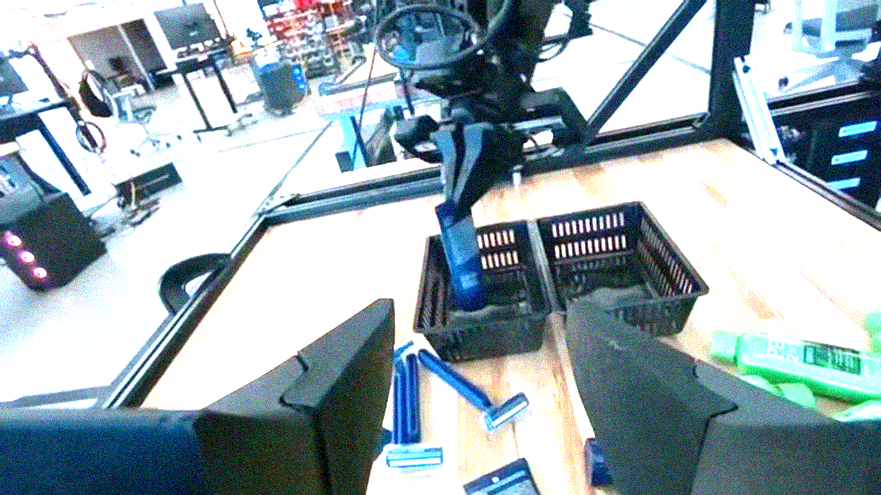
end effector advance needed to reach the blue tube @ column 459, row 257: 25.9 cm.
